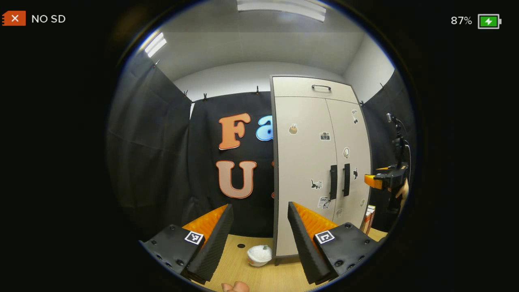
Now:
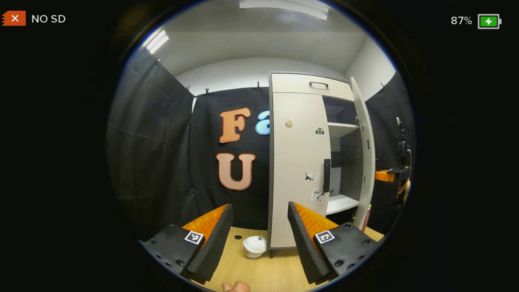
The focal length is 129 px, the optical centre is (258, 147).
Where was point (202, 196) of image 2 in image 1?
[202, 205]
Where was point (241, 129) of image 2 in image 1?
[240, 135]
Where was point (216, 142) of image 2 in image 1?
[216, 149]
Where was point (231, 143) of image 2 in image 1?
[231, 150]
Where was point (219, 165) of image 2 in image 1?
[219, 173]
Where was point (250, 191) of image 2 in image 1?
[252, 199]
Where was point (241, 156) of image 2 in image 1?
[241, 164]
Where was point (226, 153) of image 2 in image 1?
[225, 161]
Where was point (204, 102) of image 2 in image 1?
[202, 108]
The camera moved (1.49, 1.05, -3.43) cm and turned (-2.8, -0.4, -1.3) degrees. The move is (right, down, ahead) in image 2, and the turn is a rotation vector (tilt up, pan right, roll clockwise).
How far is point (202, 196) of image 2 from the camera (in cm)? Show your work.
Same point in image 1: (202, 205)
Lens distortion: too large to triangulate
Depth by eye ≈ 116.1 cm
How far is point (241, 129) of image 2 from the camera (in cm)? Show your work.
Same point in image 1: (240, 135)
Lens distortion: small
Corrected for the turn = (240, 135) rotated by (2.8, 0.4, 1.3) degrees = (241, 128)
Disparity in y = 128 − 129 = -1 px, too small to triangulate
Depth by eye ≈ 117.6 cm
